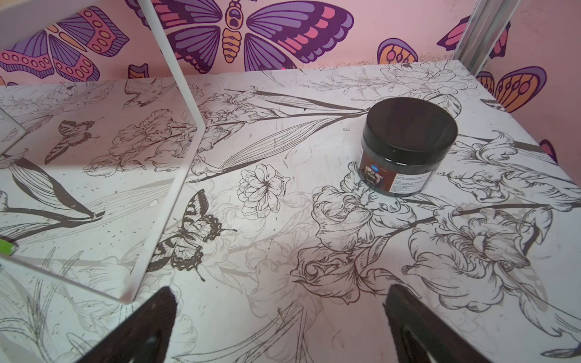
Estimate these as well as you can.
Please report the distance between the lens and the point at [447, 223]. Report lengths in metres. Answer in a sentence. Relative to the camera, the point at [447, 223] sits at a depth of 0.205 metres.
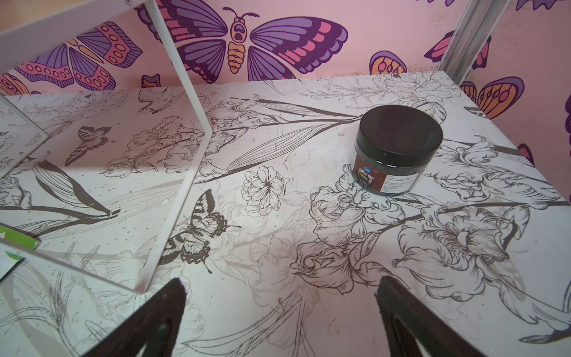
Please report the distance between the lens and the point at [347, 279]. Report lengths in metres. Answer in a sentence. Relative to the camera, the point at [347, 279] sits at a depth of 0.169 metres.
